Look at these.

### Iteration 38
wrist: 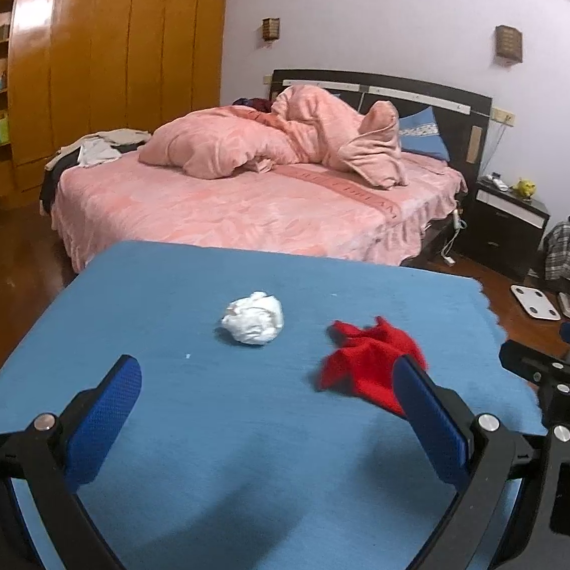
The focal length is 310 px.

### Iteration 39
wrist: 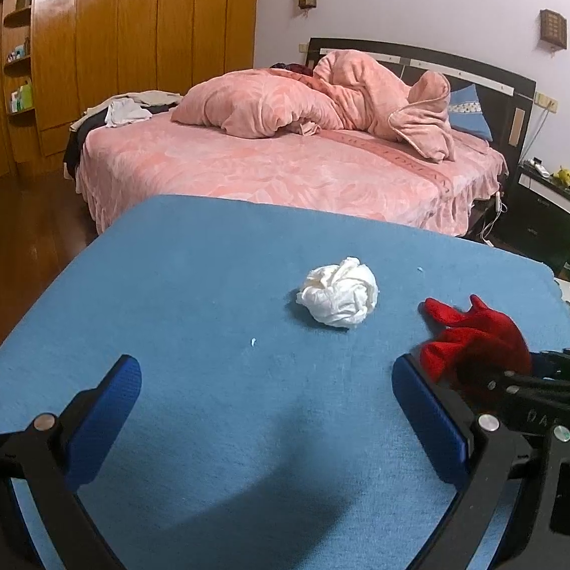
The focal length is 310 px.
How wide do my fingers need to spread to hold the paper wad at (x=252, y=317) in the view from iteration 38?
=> 5 cm.
